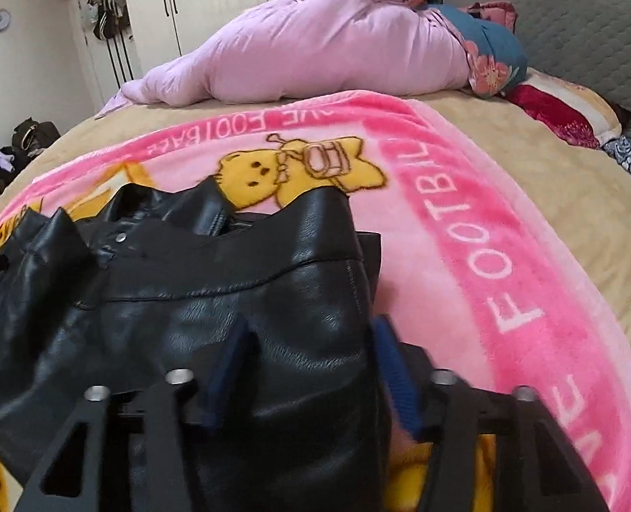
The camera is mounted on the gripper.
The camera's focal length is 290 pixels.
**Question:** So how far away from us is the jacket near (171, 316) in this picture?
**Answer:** 5.6 in

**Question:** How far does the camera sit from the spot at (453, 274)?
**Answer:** 7.8 in

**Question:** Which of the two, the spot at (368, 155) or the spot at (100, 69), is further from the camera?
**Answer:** the spot at (100, 69)

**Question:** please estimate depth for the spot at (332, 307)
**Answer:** 4.6 in

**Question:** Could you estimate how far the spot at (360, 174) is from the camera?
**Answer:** 12.2 in

